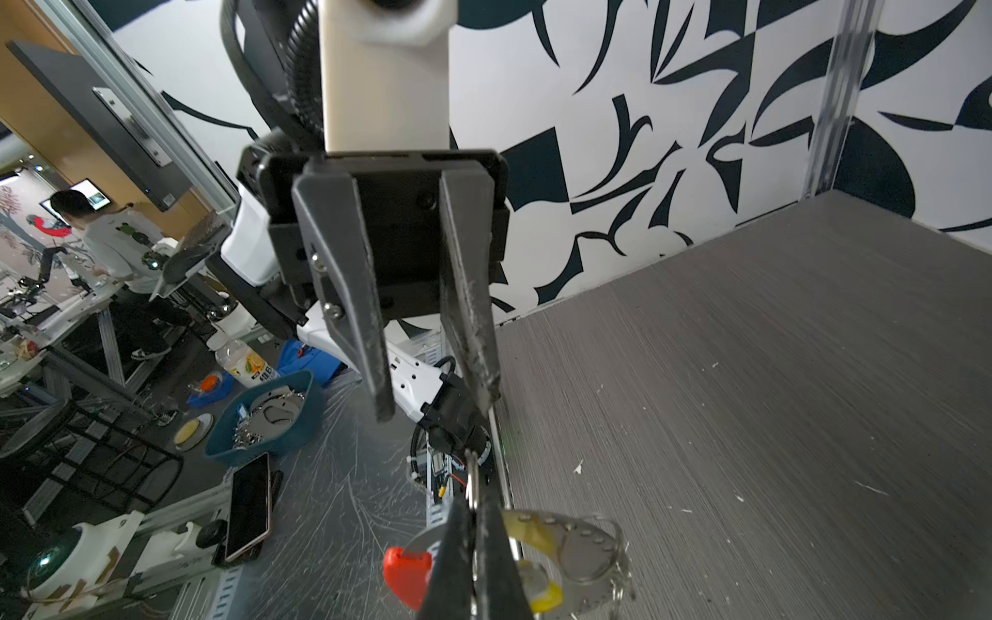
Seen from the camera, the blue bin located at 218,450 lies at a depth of 72.7 cm.
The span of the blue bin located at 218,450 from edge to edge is 25.9 cm.
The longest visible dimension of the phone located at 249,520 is 15.8 cm.
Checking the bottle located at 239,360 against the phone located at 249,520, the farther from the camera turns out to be the bottle.
